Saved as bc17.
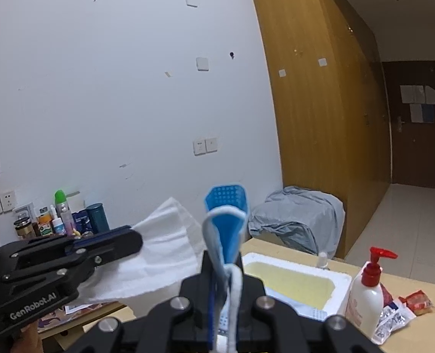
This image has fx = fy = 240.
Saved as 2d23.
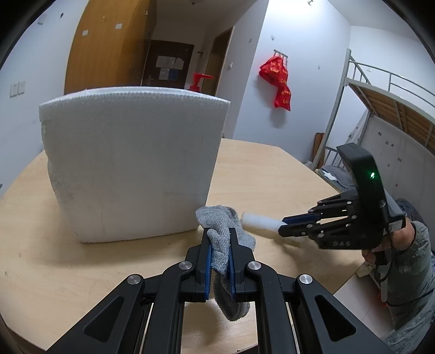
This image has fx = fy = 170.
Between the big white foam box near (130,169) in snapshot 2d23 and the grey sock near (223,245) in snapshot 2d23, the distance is 100 millimetres.
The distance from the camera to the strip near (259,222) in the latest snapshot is 235 millimetres.
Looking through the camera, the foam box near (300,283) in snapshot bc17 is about 288 millimetres away.
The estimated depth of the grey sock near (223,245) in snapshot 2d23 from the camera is 95 millimetres.
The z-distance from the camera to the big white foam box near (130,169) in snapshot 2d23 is 130 millimetres.
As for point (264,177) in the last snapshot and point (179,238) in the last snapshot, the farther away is point (264,177) in the last snapshot.
